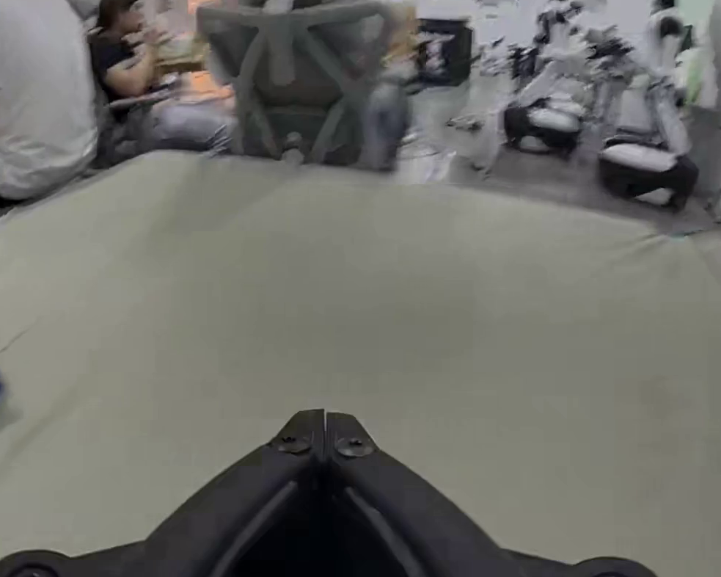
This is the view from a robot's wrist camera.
(1) Range to pixel column 44, row 166? I need it in m. Leave out the unit.
Solution: 0.882
(2) Based on this photo, what's the distance between pixel column 437, row 136 and pixel column 492, row 302? I need it in m. Leave out the unit.
Solution: 3.335
(3) Of pixel column 492, row 302 and pixel column 376, row 372, which lies nearer to the camera?
Solution: pixel column 376, row 372
(4) Give the depth of pixel column 133, row 415 relative to the camera. I need it in m. Leave out the unit.
Solution: 0.373
